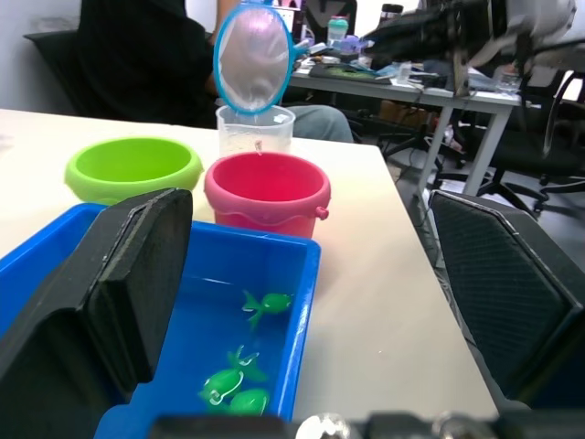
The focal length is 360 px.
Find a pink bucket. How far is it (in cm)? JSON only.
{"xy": [275, 192], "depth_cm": 37.7}
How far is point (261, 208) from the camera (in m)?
0.289
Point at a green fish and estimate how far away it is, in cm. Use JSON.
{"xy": [247, 365], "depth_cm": 24.0}
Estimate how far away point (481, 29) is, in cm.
29.7
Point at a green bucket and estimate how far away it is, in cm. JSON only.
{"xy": [112, 171], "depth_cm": 36.9}
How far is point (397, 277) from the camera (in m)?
0.367
